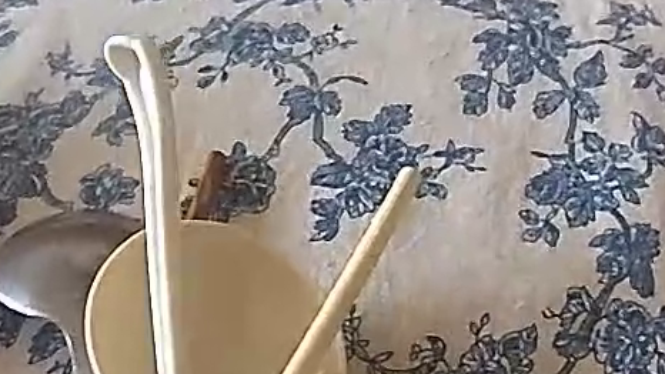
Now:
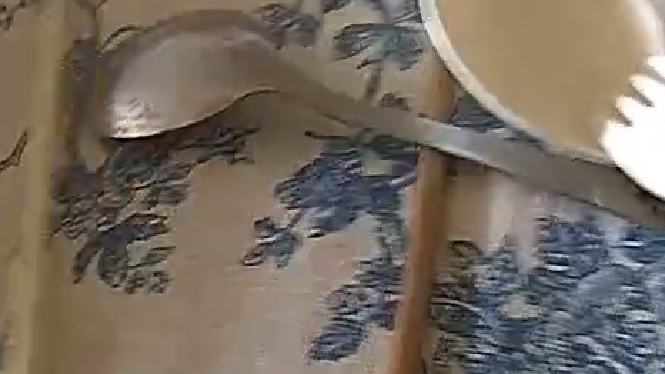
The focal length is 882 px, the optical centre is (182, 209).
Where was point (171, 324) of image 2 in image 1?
out of view
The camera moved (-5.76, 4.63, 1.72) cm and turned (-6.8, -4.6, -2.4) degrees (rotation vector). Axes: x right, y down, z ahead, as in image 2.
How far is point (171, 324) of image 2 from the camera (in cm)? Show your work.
In image 1: out of view, so can't triangulate
Depth ≈ 16.6 cm
